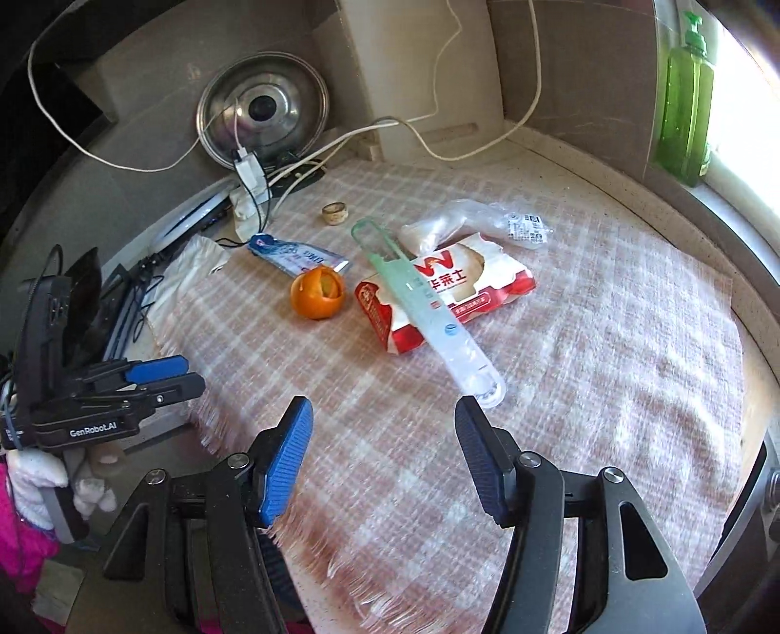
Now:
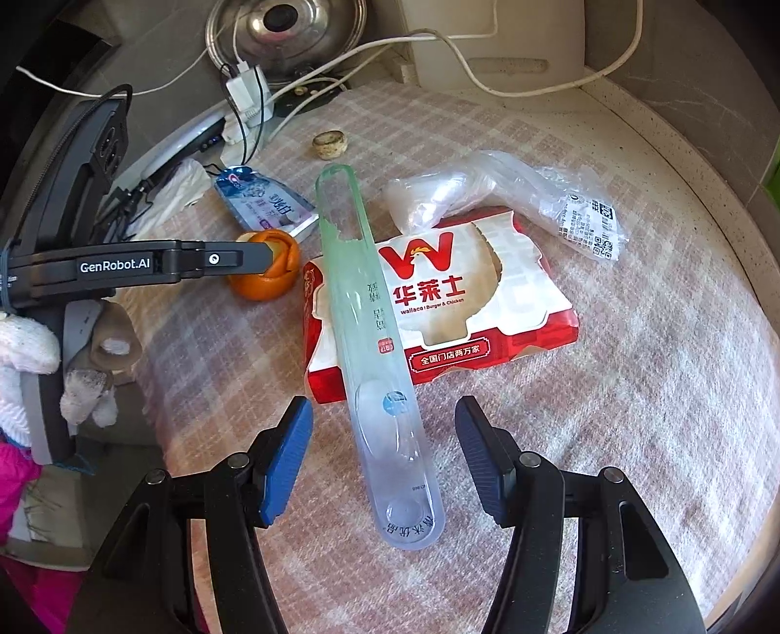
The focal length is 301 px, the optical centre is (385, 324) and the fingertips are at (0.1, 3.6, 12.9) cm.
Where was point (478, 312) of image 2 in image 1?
[477, 282]
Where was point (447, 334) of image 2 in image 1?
[464, 296]
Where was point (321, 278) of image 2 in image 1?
[377, 286]
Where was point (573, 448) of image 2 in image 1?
[558, 344]
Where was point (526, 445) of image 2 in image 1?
[529, 348]
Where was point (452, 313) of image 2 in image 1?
[462, 288]
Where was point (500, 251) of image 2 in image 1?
[480, 251]
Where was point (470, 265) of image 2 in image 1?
[465, 263]
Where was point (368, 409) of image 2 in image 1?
[438, 337]
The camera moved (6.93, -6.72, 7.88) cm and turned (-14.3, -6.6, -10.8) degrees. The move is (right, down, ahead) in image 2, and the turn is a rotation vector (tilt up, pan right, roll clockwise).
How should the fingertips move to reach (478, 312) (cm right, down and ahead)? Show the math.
Same point in image 1: (477, 282)
Lens distortion: small
Without the rotation = (477, 282) rotated by (14.3, 6.6, 10.8) degrees = (538, 222)
Shift in y = 222 - 312 = -90 px
Pixels from centre = 222 - 324 = -102 px
Depth = (focal length * move down - pixels from centre * move ahead) / shift = (301 * (-6.72) - (-102) * 7.88) / (-90) = (-2022.72 - (-803.76)) / (-90) = -1218.96 / (-90) = 13.5 cm
Right of the camera ≈ 4.4 cm
Down from the camera ≈ -0.5 cm
Offset = (right, down, depth) - fingertips = (4.4, -0.5, 13.5) - (0.1, 3.6, 12.9) = (4.3, -4.1, 0.6) cm
Between the fingers? no
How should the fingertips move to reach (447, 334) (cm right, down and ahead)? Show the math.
Same point in image 1: (464, 296)
Lens distortion: small
Without the rotation = (464, 296) rotated by (14.3, 6.6, 10.8) degrees = (519, 235)
Shift in y = 235 - 334 = -99 px
Pixels from centre = 235 - 324 = -89 px
Depth = (focal length * move down - pixels from centre * move ahead) / shift = (301 * (-6.72) - (-89) * 7.88) / (-99) = (-2022.72 - (-701.32)) / (-99) = -1321.4 / (-99) = 13.3 cm
Right of the camera = (x - centre x) * depth / focal length = (447 - 385) * 13.3 / 301 = 2.7 cm
Down from the camera = (y - centre y) * depth / focal length = (334 - 324) * 13.3 / 301 = 0.4 cm
Offset = (right, down, depth) - fingertips = (2.7, 0.4, 13.3) - (0.1, 3.6, 12.9) = (2.6, -3.2, 0.4) cm
Between the fingers? no
